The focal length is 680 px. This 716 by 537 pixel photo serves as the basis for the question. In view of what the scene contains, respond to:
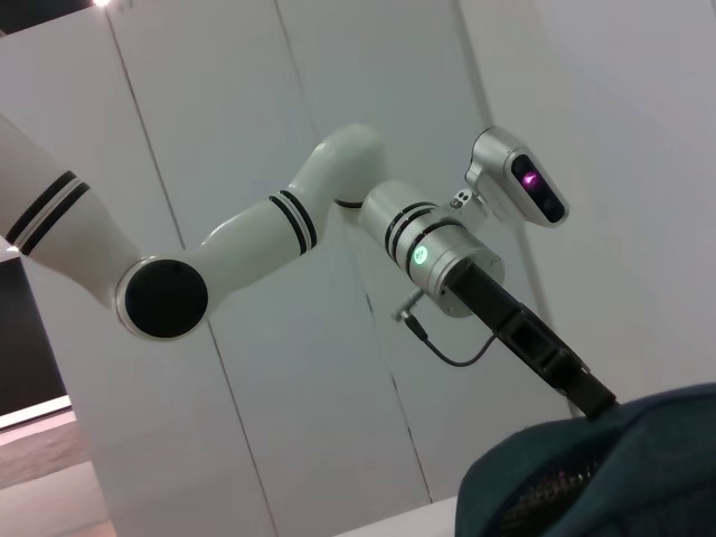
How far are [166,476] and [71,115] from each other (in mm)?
822

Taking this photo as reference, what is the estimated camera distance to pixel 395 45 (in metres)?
1.42

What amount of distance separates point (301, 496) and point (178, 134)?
2.832 ft

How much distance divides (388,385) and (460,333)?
20.1 centimetres

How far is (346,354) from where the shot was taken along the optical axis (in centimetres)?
153.5

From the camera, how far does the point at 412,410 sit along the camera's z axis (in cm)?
155.8

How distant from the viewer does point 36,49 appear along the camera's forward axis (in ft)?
4.71

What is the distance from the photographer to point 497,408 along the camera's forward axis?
1560 mm

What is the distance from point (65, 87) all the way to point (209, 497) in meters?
0.96

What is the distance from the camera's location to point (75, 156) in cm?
146.8

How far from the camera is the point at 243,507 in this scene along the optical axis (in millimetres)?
1579

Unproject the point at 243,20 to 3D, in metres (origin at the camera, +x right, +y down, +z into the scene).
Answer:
(-0.254, -0.521, 1.420)

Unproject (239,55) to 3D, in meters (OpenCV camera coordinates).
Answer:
(-0.265, -0.454, 1.436)

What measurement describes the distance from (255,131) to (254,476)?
78.0 centimetres

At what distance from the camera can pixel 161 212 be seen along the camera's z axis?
1.49 metres

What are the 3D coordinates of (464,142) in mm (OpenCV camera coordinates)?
(212, -275, 1453)

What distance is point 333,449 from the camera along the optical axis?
1568 mm

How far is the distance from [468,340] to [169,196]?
735 mm
